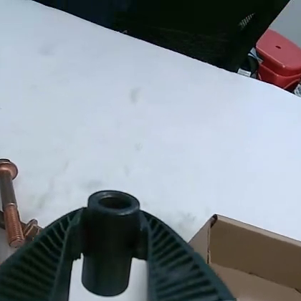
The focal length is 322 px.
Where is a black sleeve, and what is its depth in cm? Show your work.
Location: (112, 240)
Opposite edges: (114, 191), (114, 295)
Span in pixels = 295 - 191 = 104 px
Actual span ≈ 4.2 cm
Distance from the camera = focal length · actual span / span in pixels = 322 · 4.2 / 104 = 13.0 cm
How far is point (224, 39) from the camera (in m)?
0.655
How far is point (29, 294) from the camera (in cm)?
8.7
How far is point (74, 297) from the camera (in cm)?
21.3
